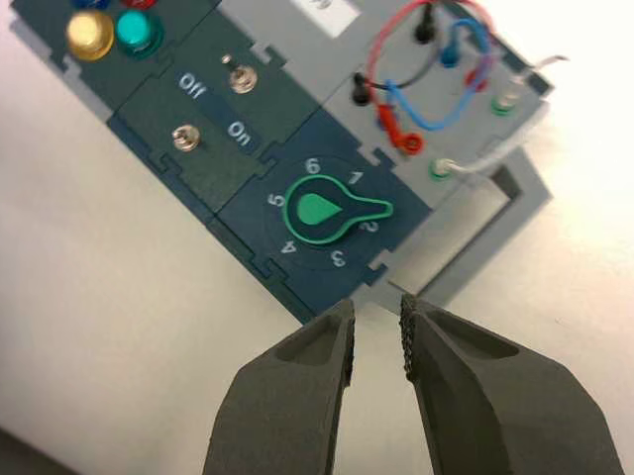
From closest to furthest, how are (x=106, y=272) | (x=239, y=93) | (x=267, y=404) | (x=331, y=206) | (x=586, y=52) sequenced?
(x=267, y=404)
(x=331, y=206)
(x=239, y=93)
(x=586, y=52)
(x=106, y=272)

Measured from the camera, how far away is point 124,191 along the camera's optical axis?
375 mm

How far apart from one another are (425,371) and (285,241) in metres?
0.164

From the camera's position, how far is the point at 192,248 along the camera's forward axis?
0.367 meters

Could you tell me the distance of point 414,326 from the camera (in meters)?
0.120

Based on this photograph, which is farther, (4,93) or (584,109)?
(4,93)

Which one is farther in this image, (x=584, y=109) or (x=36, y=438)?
(x=36, y=438)

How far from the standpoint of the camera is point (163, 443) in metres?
0.372

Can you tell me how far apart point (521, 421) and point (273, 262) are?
21.3 cm

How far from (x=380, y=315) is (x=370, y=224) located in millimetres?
105

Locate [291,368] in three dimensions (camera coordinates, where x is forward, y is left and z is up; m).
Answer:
(0.084, 0.005, -0.026)

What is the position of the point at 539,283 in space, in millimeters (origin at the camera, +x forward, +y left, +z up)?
(324, -179, -37)

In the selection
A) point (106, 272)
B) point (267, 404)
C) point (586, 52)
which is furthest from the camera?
point (106, 272)

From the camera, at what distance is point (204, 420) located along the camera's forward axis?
14.44 inches

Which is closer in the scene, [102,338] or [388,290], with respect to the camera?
[388,290]

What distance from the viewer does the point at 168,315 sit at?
0.371 metres

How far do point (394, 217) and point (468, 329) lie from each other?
0.162 m

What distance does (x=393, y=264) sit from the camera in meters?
0.260

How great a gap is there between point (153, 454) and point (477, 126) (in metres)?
0.371

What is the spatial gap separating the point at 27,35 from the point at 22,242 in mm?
176

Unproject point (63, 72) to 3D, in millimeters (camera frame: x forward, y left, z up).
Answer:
(298, 170, 112)

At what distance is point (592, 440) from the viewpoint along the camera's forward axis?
67mm

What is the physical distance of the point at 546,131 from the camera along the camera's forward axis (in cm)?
32.5
